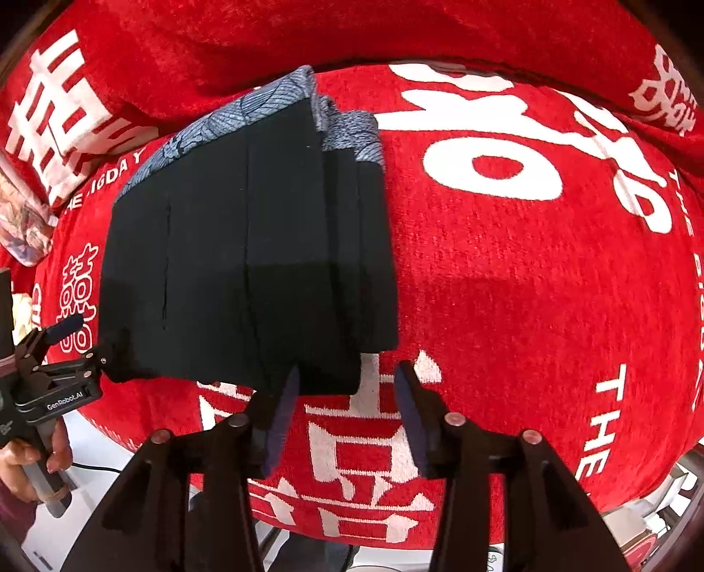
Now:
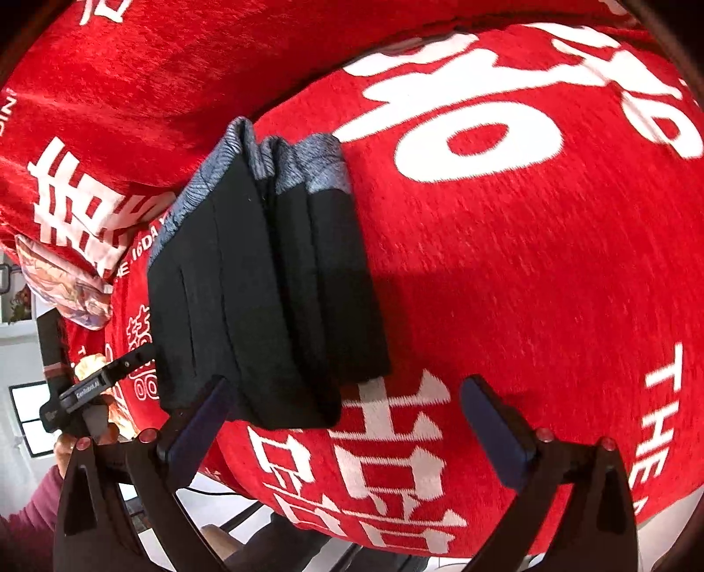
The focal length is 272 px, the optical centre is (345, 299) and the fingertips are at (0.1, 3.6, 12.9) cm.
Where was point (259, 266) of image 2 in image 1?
[309, 218]
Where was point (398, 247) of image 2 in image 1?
[413, 235]
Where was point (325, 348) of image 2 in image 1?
[359, 316]
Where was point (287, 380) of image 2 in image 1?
[321, 347]
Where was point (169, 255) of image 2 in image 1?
[156, 186]
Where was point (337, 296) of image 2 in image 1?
[373, 264]
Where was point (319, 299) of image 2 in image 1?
[360, 266]
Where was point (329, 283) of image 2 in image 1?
[369, 250]
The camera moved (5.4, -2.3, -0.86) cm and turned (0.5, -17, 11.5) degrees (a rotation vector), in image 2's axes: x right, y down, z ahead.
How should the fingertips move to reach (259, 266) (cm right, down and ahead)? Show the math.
Same point in image 1: (309, 218)
Lens distortion: small
Corrected for the turn = (309, 218) rotated by (-0.5, 17, -11.5) degrees = (375, 222)
Disparity in x = 375 - 259 = 116 px
Pixels from centre = 375 - 345 = 30 px
Depth = (focal length * move right - pixels from centre * move ahead) / disparity = (272 * 5.4 - 30 * (-0.86)) / 116 = (1468.8 - (-25.8)) / 116 = 1494.6 / 116 = 12.9 cm
Right of the camera ~ -4.3 cm
Down from the camera ~ -1.7 cm
From the fingertips = (right, down, depth) - fingertips = (-4.3, -1.7, 12.9) - (0.1, 3.6, 12.9) = (-4.4, -5.3, 0.0) cm
Between the fingers? no
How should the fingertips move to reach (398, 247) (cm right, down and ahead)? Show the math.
Same point in image 1: (413, 235)
Lens distortion: small
Corrected for the turn = (413, 235) rotated by (-0.5, 17, -11.5) degrees = (491, 207)
Disparity in x = 491 - 398 = 93 px
Pixels from centre = 491 - 345 = 146 px
Depth = (focal length * move right - pixels from centre * move ahead) / disparity = (272 * 5.4 - 146 * (-0.86)) / 93 = (1468.8 - (-125.56)) / 93 = 1594.36 / 93 = 17.1 cm
Right of the camera = (x - centre x) * depth / focal length = (398 - 345) * 17.1 / 272 = 3.3 cm
Down from the camera = (y - centre y) * depth / focal length = (247 - 299) * 17.1 / 272 = -3.3 cm
From the fingertips = (right, down, depth) - fingertips = (3.3, -3.3, 17.1) - (0.1, 3.6, 12.9) = (3.2, -6.9, 4.2) cm
Between the fingers? no
